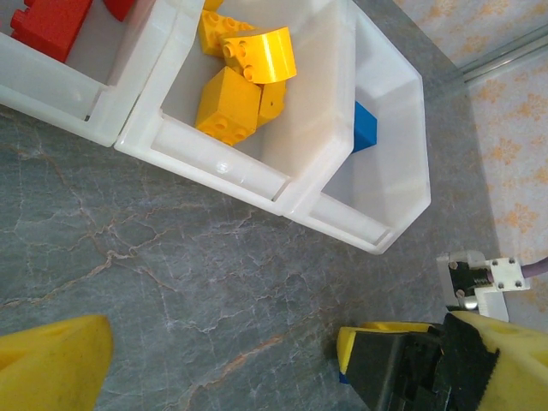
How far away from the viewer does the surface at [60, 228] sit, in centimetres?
Roughly 17.5 cm
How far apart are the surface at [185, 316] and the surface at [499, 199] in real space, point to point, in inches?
Roughly 27.3 in
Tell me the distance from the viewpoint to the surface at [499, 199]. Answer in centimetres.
Roughly 66.9 cm
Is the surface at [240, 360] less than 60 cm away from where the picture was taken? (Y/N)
Y
